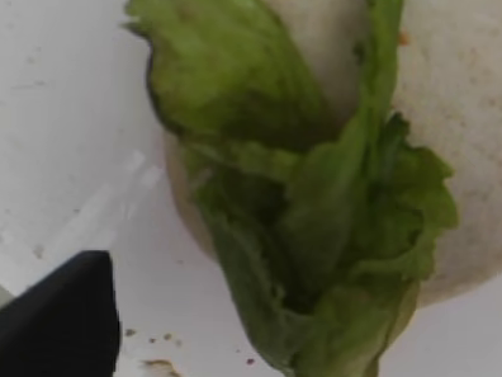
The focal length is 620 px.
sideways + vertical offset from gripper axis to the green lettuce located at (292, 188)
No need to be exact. Left 0 centimetres / up 2 centimetres
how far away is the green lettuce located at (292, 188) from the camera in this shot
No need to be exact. ~12 centimetres
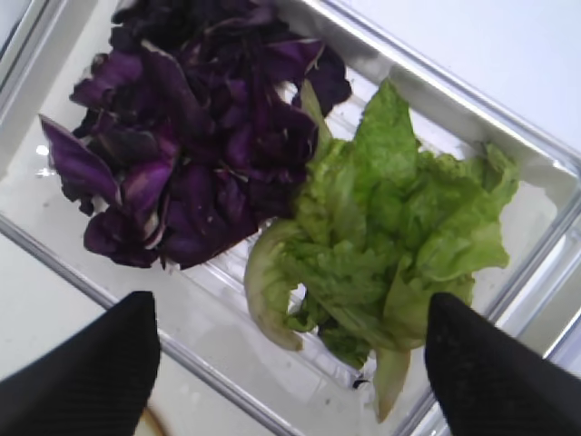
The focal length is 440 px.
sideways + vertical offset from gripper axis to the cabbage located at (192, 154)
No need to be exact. Left 4 centimetres / up 3 centimetres
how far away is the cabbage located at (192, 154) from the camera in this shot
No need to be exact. ~19 centimetres
